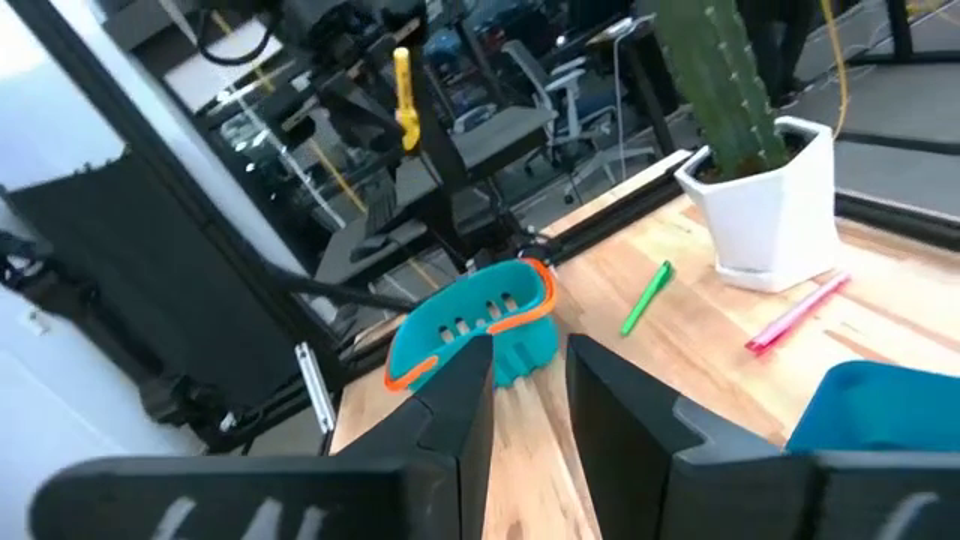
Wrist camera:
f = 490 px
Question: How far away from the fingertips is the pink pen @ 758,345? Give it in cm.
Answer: ~43.0 cm

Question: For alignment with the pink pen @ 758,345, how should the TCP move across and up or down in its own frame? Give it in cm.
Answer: right 24.4 cm / down 17.3 cm

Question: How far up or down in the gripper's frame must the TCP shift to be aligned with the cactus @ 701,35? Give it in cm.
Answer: up 9.9 cm

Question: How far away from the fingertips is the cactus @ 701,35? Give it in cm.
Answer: ~42.9 cm

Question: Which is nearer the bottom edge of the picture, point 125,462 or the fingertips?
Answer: point 125,462

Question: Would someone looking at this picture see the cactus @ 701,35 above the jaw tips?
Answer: yes

